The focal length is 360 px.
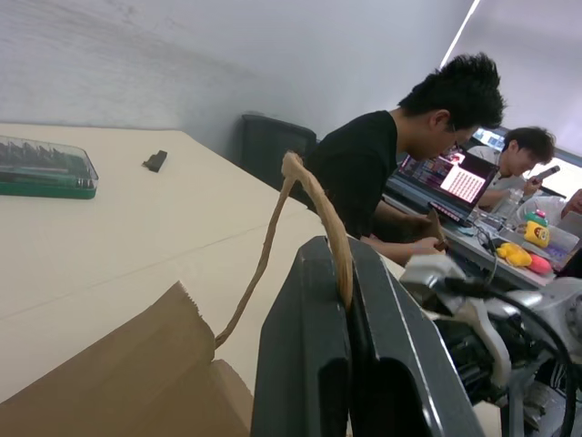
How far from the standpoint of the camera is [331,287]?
0.217 ft

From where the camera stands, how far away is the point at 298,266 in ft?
0.240

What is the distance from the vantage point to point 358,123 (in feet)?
3.029

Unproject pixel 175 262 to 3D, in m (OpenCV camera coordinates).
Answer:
(-0.131, 0.048, 0.409)

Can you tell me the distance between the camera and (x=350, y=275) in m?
0.068

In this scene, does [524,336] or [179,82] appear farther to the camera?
[179,82]

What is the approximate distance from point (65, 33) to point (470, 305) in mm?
698

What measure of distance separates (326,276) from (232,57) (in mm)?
938

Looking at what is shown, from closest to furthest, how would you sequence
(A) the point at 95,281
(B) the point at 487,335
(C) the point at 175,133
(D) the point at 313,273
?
(D) the point at 313,273
(B) the point at 487,335
(A) the point at 95,281
(C) the point at 175,133

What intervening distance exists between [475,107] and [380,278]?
99.8cm

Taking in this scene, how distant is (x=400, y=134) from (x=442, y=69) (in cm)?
19.7

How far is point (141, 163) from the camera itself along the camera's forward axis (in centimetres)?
59.2

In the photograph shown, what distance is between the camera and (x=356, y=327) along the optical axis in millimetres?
61

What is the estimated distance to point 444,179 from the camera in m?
1.252

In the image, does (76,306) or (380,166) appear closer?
(76,306)

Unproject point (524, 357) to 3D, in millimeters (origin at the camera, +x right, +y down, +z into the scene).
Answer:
(171, 100, 258)

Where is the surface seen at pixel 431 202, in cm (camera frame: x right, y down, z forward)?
(47.2, -6.0, 119.3)

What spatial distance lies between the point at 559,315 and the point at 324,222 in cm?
29.4

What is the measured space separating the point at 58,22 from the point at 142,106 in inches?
8.58

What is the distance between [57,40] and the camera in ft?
1.873

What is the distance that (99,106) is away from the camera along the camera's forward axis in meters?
0.676

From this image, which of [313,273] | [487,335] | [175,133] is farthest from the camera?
[175,133]

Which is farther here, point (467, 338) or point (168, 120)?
point (168, 120)
